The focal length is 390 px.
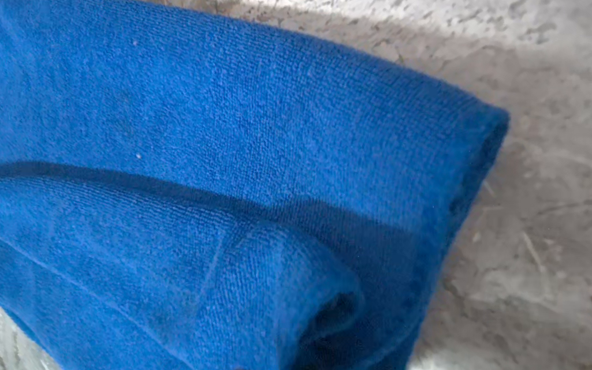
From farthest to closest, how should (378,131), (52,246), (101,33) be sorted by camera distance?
(52,246)
(101,33)
(378,131)

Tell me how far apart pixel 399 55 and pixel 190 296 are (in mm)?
101

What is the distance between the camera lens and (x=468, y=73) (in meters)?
0.104

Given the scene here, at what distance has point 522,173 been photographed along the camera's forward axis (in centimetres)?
10.0

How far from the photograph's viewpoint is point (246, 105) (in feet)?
0.404

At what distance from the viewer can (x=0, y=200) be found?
0.183 m

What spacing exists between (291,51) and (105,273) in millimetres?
116

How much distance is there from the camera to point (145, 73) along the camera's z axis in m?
0.144

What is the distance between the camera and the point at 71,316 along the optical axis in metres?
0.195

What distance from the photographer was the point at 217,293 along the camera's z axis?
5.07 inches

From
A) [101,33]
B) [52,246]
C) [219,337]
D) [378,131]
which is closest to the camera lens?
[378,131]

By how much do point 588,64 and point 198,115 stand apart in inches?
4.34

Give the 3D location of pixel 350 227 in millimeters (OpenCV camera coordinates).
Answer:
(14, 11, 110)

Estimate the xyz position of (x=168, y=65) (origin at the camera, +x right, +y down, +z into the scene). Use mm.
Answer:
(-47, -41, 137)

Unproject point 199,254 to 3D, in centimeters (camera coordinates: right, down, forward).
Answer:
(-3.4, 2.2, 13.3)

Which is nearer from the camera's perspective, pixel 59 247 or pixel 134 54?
pixel 134 54

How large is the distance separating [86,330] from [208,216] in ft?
0.358

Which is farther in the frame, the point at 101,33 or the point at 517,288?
the point at 101,33

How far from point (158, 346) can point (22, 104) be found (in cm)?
13.9

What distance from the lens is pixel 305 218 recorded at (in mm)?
118

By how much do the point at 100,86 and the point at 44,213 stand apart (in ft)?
0.202

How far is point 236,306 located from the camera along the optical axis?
0.124 metres
